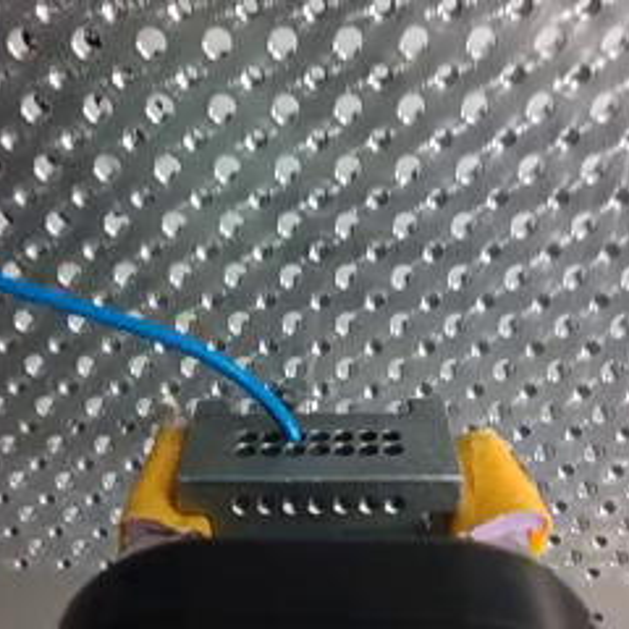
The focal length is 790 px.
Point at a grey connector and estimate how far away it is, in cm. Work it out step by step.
Location: (318, 473)
Edges: (179, 469), (457, 469)
Span in the image = 457 − 179 = 278 px
Real span ≈ 4.1 cm
Distance from the camera = focal length × real span ÷ span in the image = 790 × 4.1 ÷ 278 = 11.7 cm
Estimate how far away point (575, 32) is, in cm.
23.7
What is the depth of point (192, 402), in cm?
31.3
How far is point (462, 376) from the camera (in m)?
0.304
